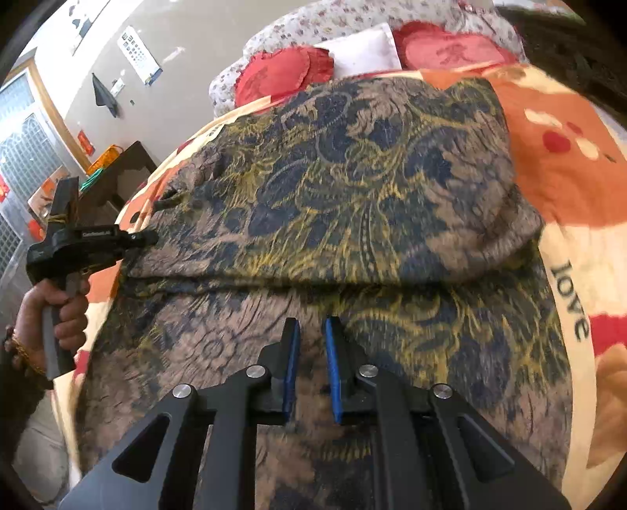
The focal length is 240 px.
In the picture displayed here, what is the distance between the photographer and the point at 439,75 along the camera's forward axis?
7.31 inches

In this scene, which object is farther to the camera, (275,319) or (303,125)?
(303,125)

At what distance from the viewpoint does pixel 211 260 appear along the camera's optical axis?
0.598ft

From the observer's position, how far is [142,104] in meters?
1.056

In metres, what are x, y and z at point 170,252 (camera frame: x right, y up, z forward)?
(-0.154, 0.012, 0.225)

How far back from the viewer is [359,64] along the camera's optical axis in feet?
1.682

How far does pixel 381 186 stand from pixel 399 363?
10.4cm

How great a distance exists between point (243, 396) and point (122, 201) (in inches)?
104.51

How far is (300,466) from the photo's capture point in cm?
7.6

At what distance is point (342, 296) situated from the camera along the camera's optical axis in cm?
12.1

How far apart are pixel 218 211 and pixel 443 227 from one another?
0.207m

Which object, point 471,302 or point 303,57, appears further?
point 303,57

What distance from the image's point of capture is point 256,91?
1.991 feet

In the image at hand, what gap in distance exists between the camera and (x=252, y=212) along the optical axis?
0.196 m

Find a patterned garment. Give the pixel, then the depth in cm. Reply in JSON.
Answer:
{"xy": [352, 204], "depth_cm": 14.7}

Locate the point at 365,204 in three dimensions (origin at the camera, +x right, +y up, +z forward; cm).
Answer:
(3.1, 3.6, 14.2)

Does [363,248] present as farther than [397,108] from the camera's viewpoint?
No

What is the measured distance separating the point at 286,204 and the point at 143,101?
1.762 metres
